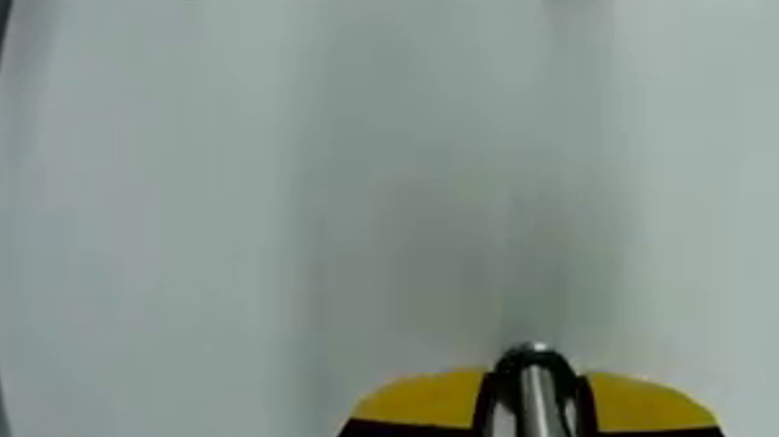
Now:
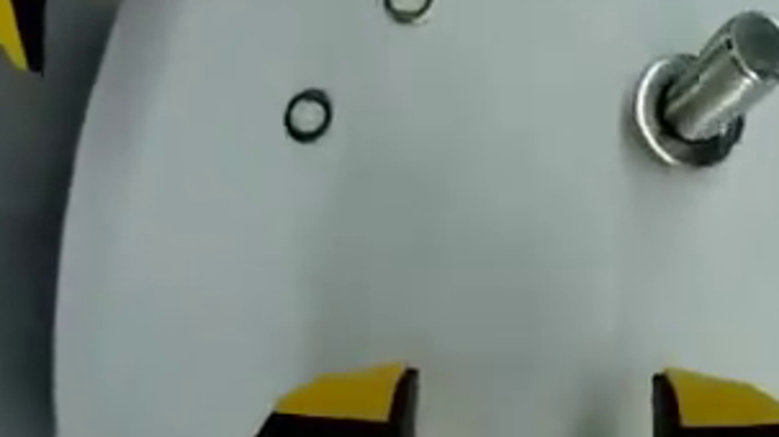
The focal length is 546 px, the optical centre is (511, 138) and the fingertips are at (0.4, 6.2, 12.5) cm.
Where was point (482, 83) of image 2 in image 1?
out of view
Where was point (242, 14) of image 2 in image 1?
out of view
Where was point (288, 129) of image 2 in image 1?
out of view
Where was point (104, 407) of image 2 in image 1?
[39, 339]
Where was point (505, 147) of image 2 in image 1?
out of view
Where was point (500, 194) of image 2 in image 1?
out of view
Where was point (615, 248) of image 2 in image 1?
[523, 36]
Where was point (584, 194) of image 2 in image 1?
out of view
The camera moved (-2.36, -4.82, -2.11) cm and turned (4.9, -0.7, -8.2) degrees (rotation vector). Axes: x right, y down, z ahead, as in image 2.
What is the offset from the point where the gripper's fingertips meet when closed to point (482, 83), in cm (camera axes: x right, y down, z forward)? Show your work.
Same point in image 1: out of view, so can't triangulate
Depth by eye ~ 18.2 cm
Right of the camera = (x - centre x) * depth / focal length = (482 - 511) * 18.2 / 546 = -1.0 cm
Down from the camera = (y - centre y) * depth / focal length = (83 - 138) * 18.2 / 546 = -1.8 cm
From the fingertips = (right, down, depth) - fingertips = (-1.0, -1.8, 18.2) - (0.4, 6.2, 12.5) = (-1.4, -8.0, 5.7) cm
Between the fingers? no
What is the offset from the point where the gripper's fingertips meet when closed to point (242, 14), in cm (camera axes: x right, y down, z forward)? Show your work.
Same point in image 1: out of view, so can't triangulate
Depth by eye ~ 18.8 cm
Right of the camera ~ -10.3 cm
Down from the camera ~ -4.8 cm
From the fingertips = (right, down, depth) - fingertips = (-10.3, -4.8, 18.8) - (0.4, 6.2, 12.5) = (-10.7, -11.0, 6.3) cm
Between the fingers? no
